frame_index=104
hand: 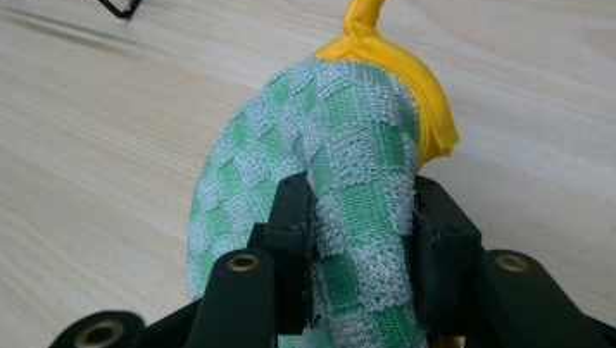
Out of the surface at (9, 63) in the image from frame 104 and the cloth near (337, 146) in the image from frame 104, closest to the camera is the cloth near (337, 146) in the image from frame 104.
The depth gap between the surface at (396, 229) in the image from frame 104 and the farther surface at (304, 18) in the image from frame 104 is 0.12 metres.
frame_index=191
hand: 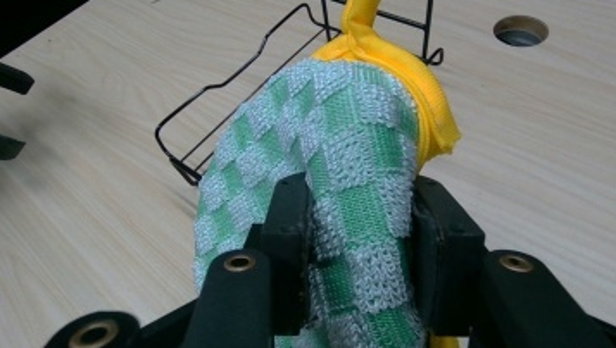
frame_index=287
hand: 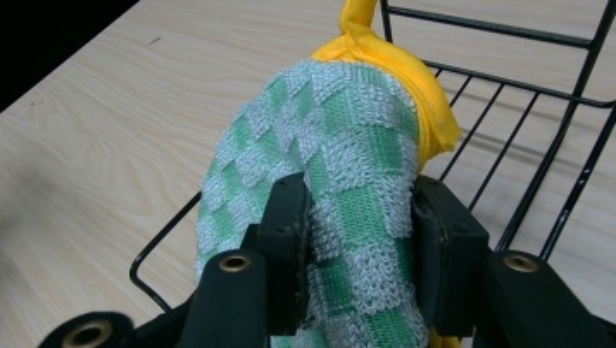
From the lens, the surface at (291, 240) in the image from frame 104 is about 0.07 metres away.
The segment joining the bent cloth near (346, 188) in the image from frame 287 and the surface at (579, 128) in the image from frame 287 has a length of 0.19 metres.
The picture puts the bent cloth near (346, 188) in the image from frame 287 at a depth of 0.08 metres.
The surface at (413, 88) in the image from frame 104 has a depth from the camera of 0.10 metres.
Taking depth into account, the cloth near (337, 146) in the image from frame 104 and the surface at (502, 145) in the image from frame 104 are 0.09 metres apart.
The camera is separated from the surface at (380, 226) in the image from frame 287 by 0.08 metres.
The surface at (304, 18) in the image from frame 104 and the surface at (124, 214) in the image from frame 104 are 0.13 metres apart.
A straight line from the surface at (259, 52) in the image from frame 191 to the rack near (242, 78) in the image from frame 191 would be 0.03 metres long.
